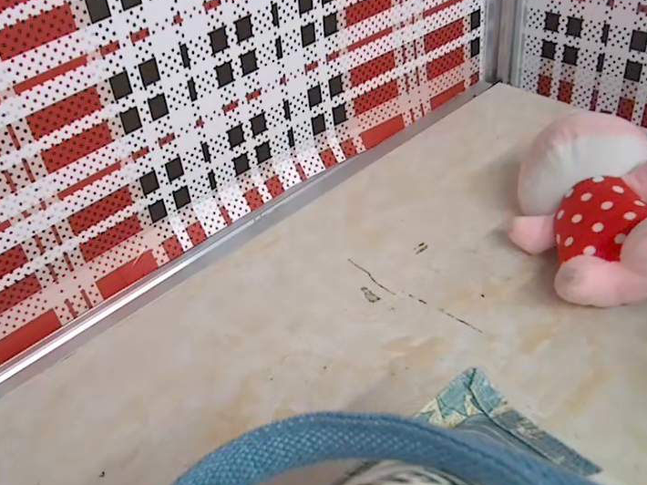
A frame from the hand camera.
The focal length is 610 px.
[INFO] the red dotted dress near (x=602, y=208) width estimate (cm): 5.5
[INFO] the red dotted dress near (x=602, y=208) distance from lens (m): 0.489
